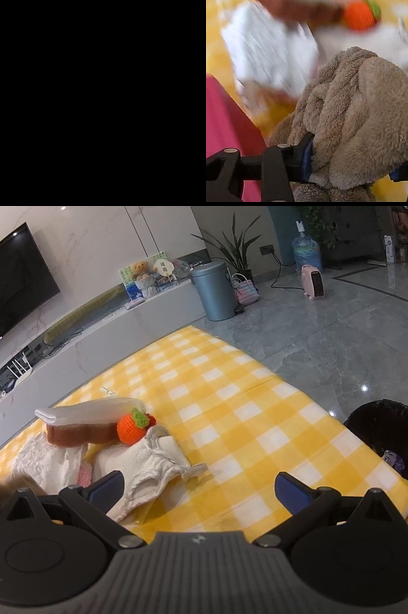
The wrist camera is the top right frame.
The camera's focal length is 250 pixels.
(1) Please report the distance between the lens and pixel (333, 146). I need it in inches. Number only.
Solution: 4.2
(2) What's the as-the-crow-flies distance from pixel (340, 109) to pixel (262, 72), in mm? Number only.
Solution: 119
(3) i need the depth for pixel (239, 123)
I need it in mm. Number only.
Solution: 185
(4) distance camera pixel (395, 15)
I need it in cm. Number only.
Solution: 32.2
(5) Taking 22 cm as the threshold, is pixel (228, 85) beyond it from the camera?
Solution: Yes
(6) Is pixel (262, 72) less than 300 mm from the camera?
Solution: Yes
